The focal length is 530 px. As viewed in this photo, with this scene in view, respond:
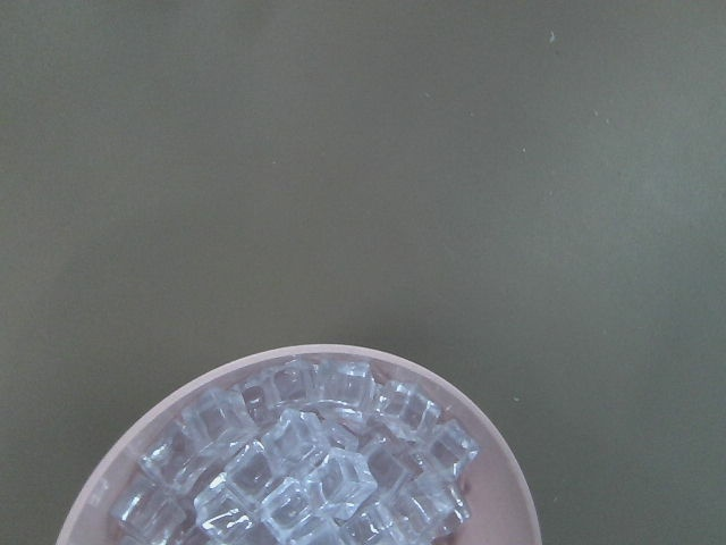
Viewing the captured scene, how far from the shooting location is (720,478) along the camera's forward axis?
368mm

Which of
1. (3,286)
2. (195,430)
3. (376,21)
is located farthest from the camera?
(376,21)

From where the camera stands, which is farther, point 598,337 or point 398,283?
point 598,337

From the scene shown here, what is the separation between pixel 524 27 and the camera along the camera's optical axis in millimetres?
361

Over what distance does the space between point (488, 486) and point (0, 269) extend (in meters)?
0.27

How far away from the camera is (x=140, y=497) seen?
22.8cm

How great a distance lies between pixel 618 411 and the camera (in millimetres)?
353

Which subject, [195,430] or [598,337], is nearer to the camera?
[195,430]

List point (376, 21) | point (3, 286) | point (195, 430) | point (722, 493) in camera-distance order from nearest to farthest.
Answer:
point (195, 430)
point (3, 286)
point (376, 21)
point (722, 493)

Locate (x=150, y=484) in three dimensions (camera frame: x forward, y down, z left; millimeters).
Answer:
(230, 91, 93)

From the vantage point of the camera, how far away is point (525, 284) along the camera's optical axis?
13.58 inches

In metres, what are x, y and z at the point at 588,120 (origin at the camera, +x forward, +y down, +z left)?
(0.367, -0.108, -0.156)

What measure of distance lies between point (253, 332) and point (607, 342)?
234mm

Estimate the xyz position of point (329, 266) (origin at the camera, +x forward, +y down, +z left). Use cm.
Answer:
(31.6, -0.6, 2.0)

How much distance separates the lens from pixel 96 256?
0.940ft

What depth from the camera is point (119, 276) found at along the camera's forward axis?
11.35 inches

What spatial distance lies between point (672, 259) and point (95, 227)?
37.5 centimetres

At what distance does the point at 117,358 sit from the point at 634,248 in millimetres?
338

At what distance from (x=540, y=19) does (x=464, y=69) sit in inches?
2.82

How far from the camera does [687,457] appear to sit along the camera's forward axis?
363mm

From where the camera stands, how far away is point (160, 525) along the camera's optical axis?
0.23 m

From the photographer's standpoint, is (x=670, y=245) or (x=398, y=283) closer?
(x=398, y=283)

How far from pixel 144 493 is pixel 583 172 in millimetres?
325
